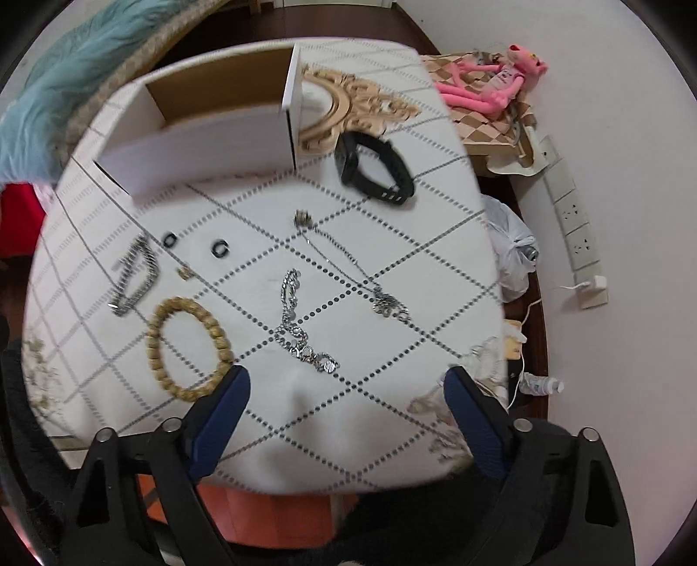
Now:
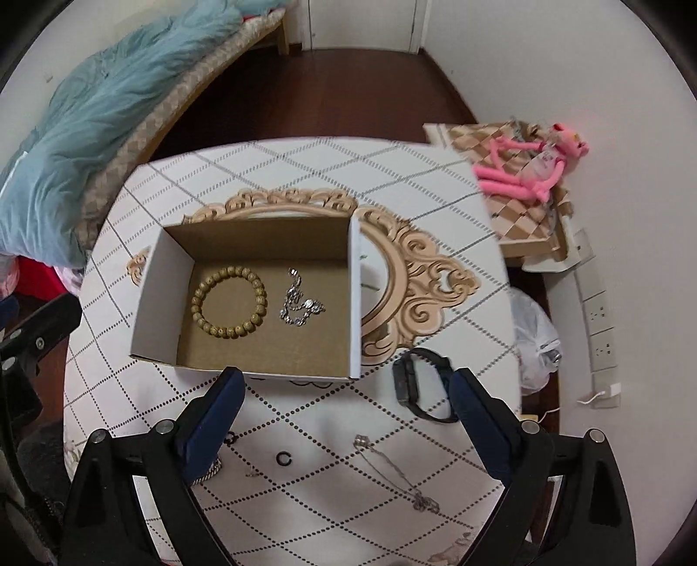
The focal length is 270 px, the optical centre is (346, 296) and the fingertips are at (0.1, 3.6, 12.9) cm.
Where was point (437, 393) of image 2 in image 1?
[385, 179]
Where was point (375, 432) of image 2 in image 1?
[318, 212]
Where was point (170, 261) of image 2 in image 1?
[145, 111]
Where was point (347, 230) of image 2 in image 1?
[291, 54]
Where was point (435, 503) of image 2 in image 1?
[402, 306]
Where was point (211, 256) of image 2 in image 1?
[178, 108]
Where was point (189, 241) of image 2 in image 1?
[161, 95]
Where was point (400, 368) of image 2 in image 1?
[340, 145]
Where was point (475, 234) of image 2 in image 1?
[417, 85]
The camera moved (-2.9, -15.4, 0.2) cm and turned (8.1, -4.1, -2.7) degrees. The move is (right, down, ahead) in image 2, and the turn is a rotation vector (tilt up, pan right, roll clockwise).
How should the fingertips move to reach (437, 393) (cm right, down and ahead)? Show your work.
Same point in image 1: (385, 179)
Lens distortion: too large to triangulate
Depth ≈ 22.1 cm
Right of the camera ≈ 8.2 cm
Down from the camera ≈ 8.7 cm
Offset = (right, down, depth) − fingertips = (8.2, 8.7, 22.1) − (0.1, 3.6, 12.9) = (8.1, 5.1, 9.2) cm
Between the fingers? no
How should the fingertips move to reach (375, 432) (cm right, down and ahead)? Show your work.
Same point in image 1: (318, 212)
Lens distortion: too large to triangulate
Depth ≈ 20.9 cm
Right of the camera ≈ 2.5 cm
Down from the camera ≈ 11.7 cm
Offset = (right, down, depth) − fingertips = (2.5, 11.7, 20.9) − (0.1, 3.6, 12.9) = (2.4, 8.1, 8.0) cm
Between the fingers? no
